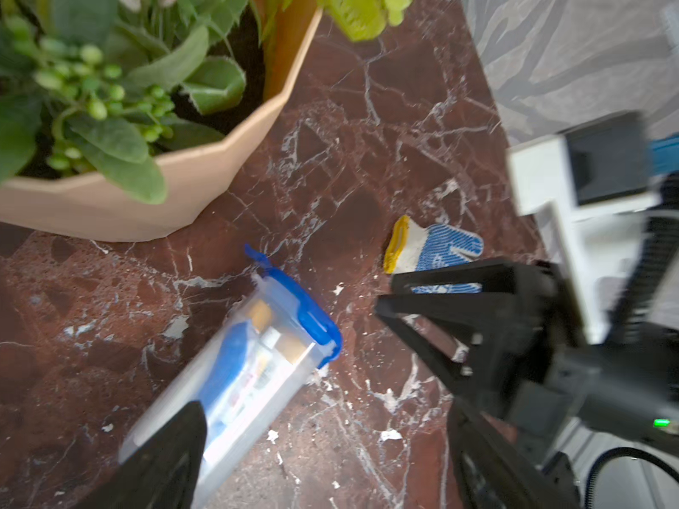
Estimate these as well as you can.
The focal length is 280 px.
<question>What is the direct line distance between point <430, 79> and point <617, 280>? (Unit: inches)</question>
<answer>~15.4 in.</answer>
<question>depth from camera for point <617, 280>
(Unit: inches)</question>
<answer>~6.0 in.</answer>
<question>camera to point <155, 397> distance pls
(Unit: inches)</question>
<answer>~8.6 in.</answer>
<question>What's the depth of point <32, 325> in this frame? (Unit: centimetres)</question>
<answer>~19.1 cm.</answer>
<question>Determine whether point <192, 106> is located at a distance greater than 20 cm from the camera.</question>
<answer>No.</answer>
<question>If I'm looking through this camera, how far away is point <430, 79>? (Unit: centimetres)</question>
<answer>~44.3 cm.</answer>
